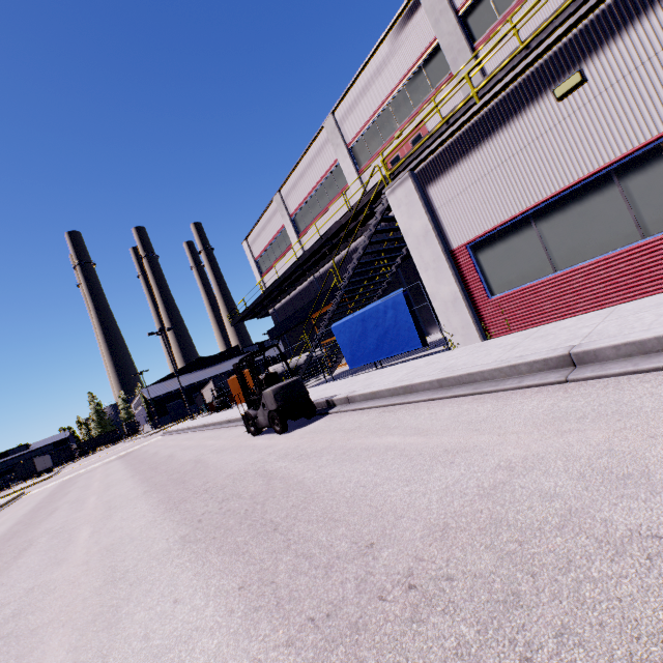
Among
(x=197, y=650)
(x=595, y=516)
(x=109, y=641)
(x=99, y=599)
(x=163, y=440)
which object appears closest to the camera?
(x=595, y=516)

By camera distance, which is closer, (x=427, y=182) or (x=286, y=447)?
(x=286, y=447)

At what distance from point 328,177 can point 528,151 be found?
58.2 feet

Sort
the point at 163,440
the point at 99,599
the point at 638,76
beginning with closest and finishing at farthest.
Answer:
the point at 99,599 < the point at 638,76 < the point at 163,440

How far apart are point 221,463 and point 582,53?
10865 mm

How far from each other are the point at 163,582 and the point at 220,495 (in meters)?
2.07

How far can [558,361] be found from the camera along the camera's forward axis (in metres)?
4.43

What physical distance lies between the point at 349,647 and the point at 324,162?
24.5m

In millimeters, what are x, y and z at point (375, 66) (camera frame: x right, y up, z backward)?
(2355, 14160, -17734)

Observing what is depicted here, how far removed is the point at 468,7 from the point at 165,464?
21654 millimetres

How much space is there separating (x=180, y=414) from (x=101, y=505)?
6150 cm

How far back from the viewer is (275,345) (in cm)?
905

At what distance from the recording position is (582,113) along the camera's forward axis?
6141mm

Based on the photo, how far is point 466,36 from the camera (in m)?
14.2

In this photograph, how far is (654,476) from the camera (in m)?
2.03

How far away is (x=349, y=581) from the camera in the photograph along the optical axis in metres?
2.19

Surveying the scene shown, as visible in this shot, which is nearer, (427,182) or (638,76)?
(638,76)

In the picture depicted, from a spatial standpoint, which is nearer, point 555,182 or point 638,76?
point 638,76

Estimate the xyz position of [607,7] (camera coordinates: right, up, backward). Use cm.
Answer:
(463, 542, -555)

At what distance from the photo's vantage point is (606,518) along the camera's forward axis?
6.11 ft

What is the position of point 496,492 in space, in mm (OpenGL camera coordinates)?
(1242, -1211, -2492)

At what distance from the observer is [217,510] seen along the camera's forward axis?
463 centimetres

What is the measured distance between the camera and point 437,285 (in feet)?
30.0
